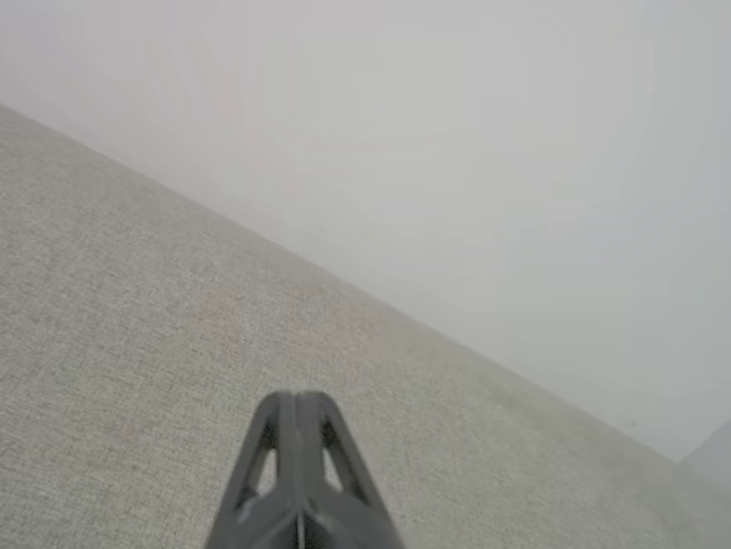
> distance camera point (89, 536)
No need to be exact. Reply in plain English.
8 inches or so.
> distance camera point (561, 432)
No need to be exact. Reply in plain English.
20 inches or so.
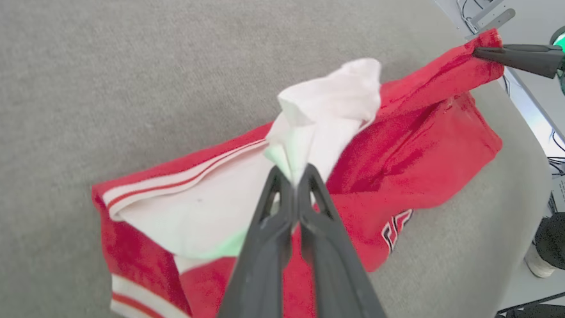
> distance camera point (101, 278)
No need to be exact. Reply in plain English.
7 inches or so.
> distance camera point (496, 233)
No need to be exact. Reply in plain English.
13 inches or so.
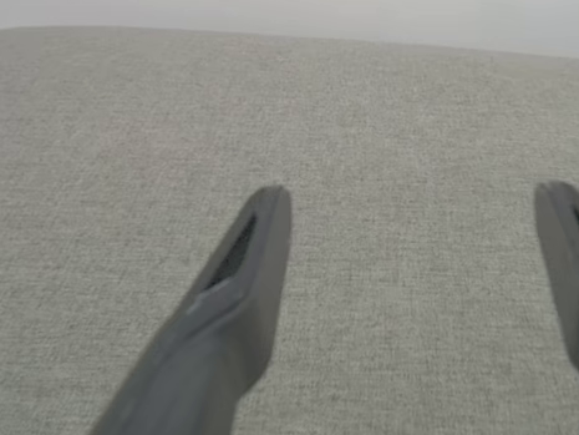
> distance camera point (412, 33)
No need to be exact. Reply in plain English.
24 inches or so.
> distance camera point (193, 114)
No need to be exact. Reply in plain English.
14 inches or so.
